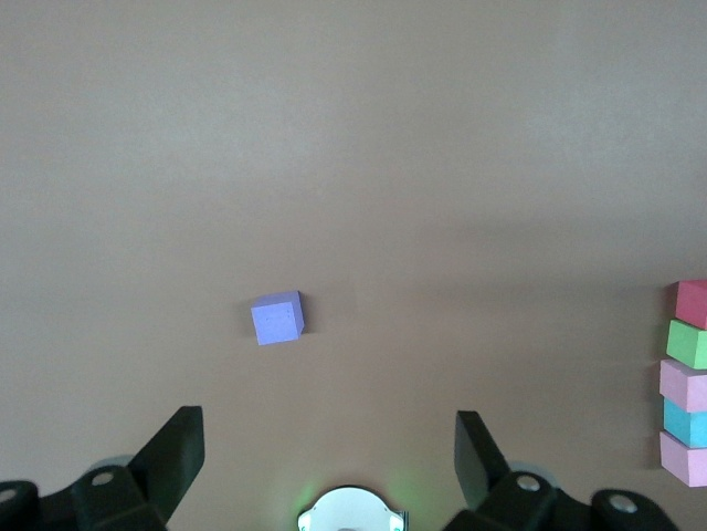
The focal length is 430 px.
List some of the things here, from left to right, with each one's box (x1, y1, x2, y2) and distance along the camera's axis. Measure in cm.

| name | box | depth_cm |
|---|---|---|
| light blue cube | [251, 291, 304, 345] | 62.8 |
| pink cube | [659, 360, 707, 413] | 63.3 |

